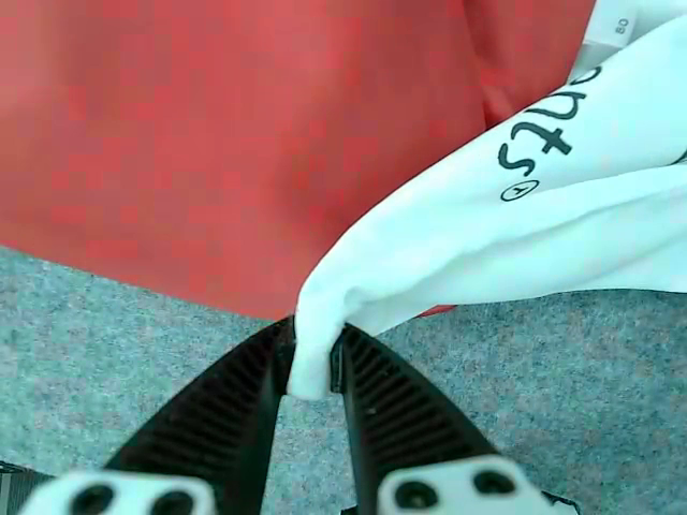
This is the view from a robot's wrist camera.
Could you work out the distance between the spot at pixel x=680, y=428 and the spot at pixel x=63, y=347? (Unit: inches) ~12.3 in
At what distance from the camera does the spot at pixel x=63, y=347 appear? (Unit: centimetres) ~25.2 cm
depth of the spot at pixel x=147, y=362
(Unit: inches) ~9.9 in
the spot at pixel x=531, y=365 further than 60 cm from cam No
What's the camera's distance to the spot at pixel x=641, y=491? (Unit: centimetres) ~25.3 cm
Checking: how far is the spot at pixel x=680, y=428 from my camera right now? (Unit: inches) ~9.4 in
